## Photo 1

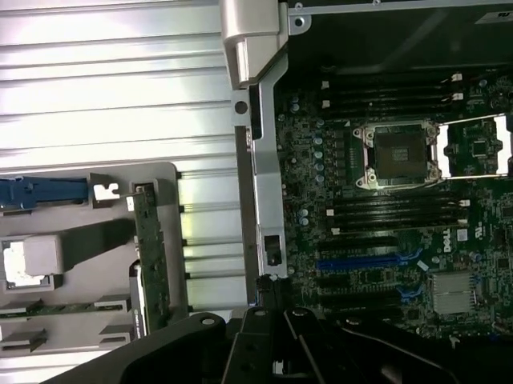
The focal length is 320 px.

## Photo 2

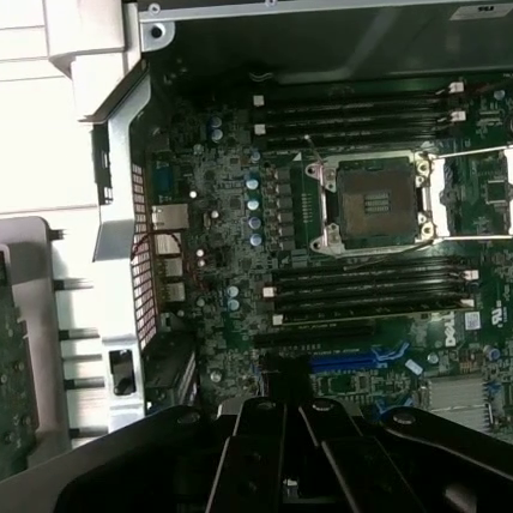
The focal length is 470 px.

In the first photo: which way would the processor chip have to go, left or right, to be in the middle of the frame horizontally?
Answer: left
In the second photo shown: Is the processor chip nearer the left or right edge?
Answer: right
